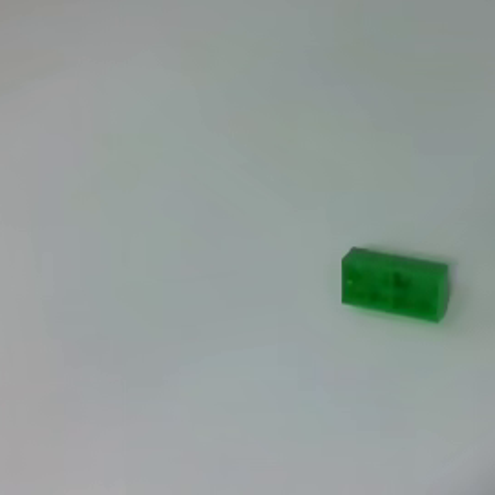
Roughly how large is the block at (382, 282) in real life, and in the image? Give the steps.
Physical size: about 3.3 cm
Endpoints: (343, 276), (449, 293)
Apparent size = sqrt((449 - 343)^2 + (293 - 276)^2) = 107 px
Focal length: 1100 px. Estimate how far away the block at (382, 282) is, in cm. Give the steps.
Depth = focal length * physical size / apparent size = 1100 * 3.3 / 107 = 33.9 cm
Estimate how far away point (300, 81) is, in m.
0.397
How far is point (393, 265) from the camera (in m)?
0.334
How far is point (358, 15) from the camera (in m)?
0.406
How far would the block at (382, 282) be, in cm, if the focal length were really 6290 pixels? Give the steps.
Depth = focal length * physical size / apparent size = 6290 * 3.3 / 107 = 194.0 cm
